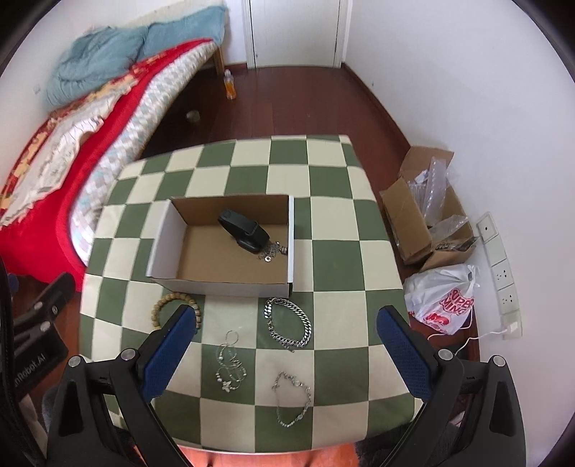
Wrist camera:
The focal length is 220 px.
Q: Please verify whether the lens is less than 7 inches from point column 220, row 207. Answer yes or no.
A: no
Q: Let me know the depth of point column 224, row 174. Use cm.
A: 39.2 centimeters
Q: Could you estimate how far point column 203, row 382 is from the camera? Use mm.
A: 239 millimeters
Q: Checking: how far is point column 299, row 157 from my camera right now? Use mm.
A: 409 millimeters
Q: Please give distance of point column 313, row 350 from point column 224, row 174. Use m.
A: 0.333 meters
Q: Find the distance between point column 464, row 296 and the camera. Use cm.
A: 47.3 centimeters
